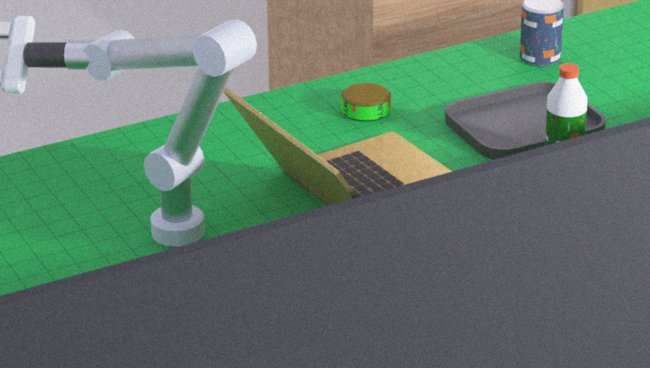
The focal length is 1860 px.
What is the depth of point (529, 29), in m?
3.301
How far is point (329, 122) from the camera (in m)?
3.153
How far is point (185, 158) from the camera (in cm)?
273.6
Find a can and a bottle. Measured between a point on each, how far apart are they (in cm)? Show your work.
Can: at (366, 102), depth ≈ 313.9 cm
Bottle: at (566, 107), depth ≈ 292.8 cm
Offset across the image ≈ 31.0 cm
Depth offset = 313.9 − 292.8 = 21.1 cm
Straight-line distance = √(offset across the image² + depth offset²) = √(31.0² + 21.1²) = 37.5 cm
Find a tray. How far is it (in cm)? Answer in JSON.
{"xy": [508, 119], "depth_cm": 314.8}
